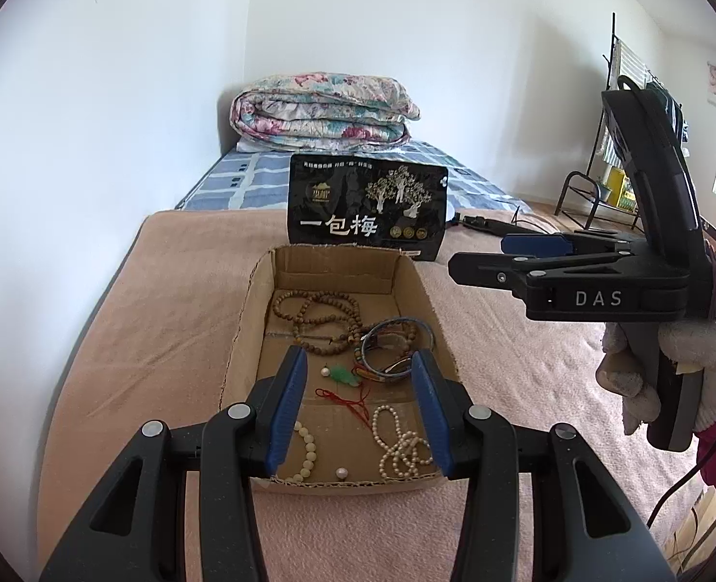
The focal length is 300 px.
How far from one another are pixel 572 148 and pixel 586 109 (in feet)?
1.230

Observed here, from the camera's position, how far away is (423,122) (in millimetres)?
1518

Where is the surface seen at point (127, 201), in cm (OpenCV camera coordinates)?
(-40.2, -15.0, 39.0)

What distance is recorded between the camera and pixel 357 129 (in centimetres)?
106.1

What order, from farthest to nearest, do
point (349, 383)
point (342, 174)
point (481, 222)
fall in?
point (481, 222)
point (342, 174)
point (349, 383)

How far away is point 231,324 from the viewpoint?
320 mm

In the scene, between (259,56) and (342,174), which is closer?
(342,174)

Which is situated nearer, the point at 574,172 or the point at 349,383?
the point at 349,383

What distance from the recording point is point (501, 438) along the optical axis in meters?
0.067

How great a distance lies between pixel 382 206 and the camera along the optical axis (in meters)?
0.428

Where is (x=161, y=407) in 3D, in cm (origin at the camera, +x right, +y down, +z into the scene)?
(-18.4, 11.1, 22.3)

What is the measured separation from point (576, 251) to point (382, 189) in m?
0.298

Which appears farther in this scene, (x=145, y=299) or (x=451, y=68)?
(x=451, y=68)

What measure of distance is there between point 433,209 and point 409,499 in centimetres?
38.2

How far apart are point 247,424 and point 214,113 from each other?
1107 mm

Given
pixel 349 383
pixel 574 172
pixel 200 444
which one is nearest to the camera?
pixel 200 444

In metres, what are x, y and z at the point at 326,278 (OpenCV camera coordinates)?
(-0.039, -0.015, 0.371)

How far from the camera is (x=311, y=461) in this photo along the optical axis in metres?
0.206

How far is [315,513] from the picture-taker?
180mm

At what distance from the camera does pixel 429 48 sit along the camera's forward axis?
122.4 cm

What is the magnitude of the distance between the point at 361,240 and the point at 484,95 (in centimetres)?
168.6

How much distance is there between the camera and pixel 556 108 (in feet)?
4.926

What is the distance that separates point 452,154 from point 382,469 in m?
1.859
